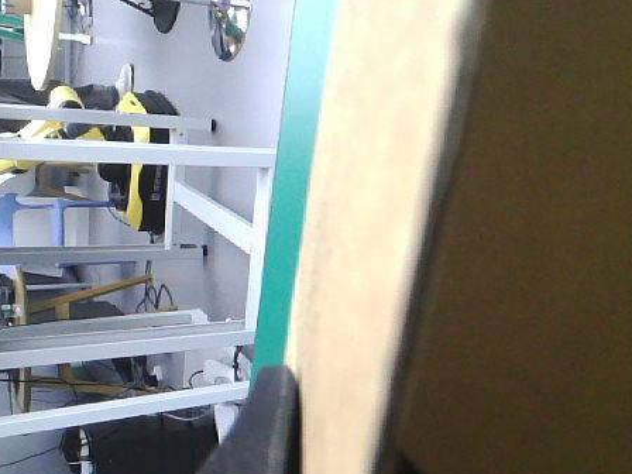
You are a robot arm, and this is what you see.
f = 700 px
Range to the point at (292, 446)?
about 3.7 in
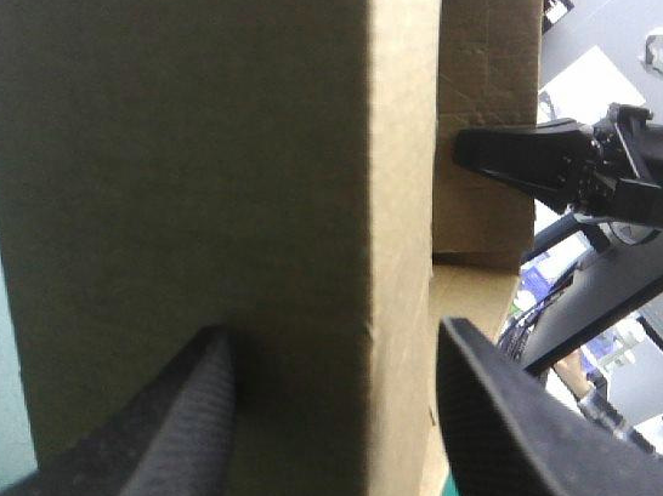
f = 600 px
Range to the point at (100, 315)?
about 5.3 in
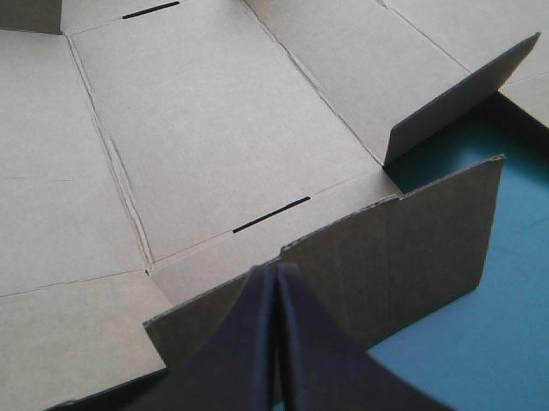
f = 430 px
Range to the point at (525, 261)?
about 10.7 in
